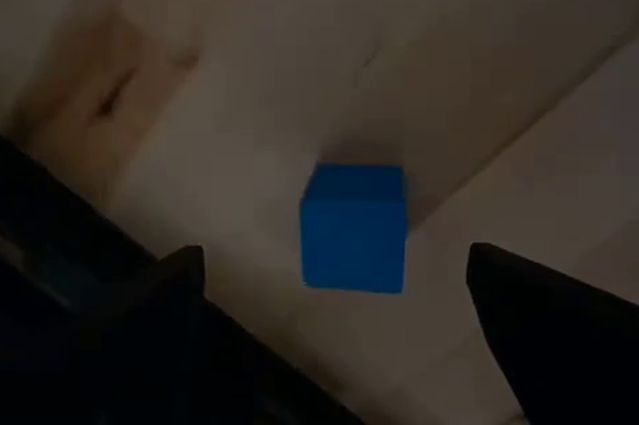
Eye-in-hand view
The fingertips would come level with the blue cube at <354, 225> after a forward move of 1.0 cm.
